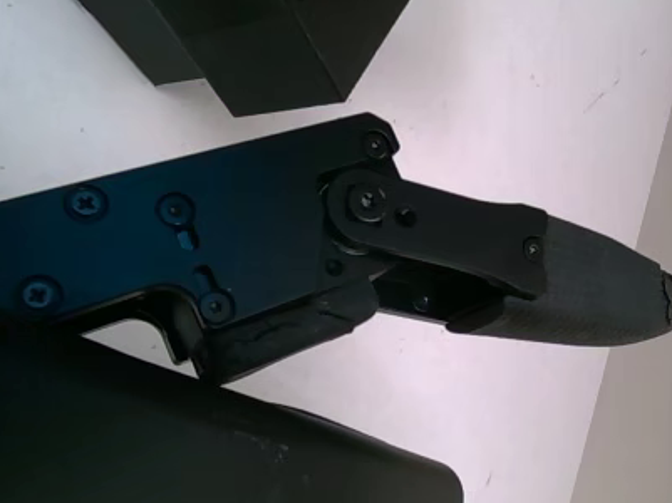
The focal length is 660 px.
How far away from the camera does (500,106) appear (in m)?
0.452

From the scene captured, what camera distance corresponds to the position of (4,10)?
0.663 feet

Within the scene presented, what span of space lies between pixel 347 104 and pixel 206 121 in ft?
0.284

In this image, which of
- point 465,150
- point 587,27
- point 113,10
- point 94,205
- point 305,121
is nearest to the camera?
point 94,205

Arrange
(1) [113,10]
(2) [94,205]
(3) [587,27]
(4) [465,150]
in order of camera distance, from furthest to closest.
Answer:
(3) [587,27], (4) [465,150], (1) [113,10], (2) [94,205]

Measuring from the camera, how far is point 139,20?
212 mm

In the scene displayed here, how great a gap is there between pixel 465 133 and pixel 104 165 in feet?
0.815

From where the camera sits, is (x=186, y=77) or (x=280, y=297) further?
(x=186, y=77)

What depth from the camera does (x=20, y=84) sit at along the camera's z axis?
20.7 cm

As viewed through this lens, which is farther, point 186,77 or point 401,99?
point 401,99

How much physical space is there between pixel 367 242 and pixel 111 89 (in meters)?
0.171

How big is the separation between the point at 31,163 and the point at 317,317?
0.157 metres

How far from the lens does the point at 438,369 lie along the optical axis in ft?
1.321

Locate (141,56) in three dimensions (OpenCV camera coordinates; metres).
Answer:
(-0.063, -0.063, 0.228)

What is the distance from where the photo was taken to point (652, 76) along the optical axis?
755mm

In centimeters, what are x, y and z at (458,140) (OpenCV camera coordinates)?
(7.6, -6.9, 41.0)

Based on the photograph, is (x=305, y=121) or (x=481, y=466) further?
(x=481, y=466)

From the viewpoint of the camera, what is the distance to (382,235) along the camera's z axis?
0.283 ft

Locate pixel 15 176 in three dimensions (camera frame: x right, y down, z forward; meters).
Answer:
(-0.093, -0.021, 0.207)

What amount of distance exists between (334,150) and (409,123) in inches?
11.26

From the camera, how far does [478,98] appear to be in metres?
0.426

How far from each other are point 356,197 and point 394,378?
0.945ft

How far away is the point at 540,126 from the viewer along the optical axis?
0.512 m
